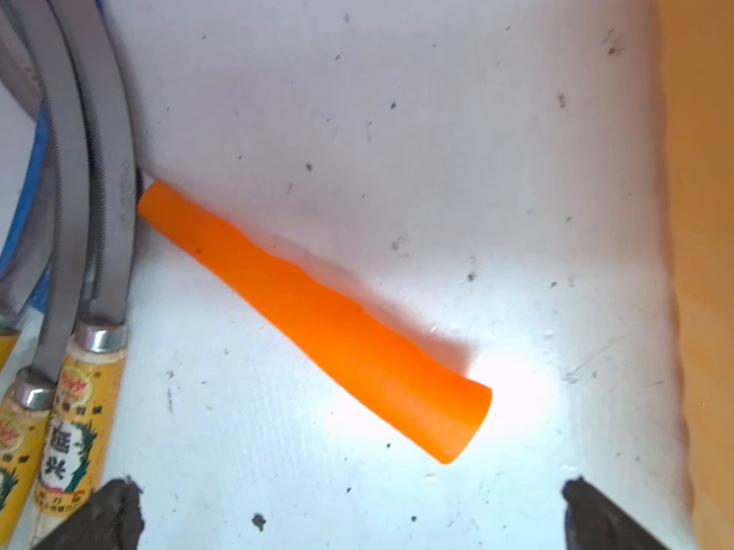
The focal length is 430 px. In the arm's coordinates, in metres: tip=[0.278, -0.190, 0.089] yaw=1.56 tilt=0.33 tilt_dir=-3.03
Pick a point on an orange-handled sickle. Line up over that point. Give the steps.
Orange-handled sickle: pixel (427, 400)
Spot straight below the gripper: (347, 384)
Offset right in the image ≈ 0.028 m
Offset up in the image ≈ -0.004 m
Image right, in the arm's axes = (cos(yaw), sin(yaw)) = (cos(1.56), sin(1.56)) = (0.011, 1.000)
Image up, in the arm's axes = (-sin(yaw), cos(yaw)) = (-1.000, 0.011)
Move = offset right × image right + offset up × image up = 0.028 × (0.011, 1.000) + (-0.004) × (-1.000, 0.011) = (0.004, 0.028) m
Goal = tip + move = (0.278, -0.190) + (0.004, 0.028) = (0.282, -0.162) m
Distance to move = √(0.004² + 0.028²) = 0.028 m
Lined up already (within 0.02 m)? 0.028 ≥ 0.02, so no
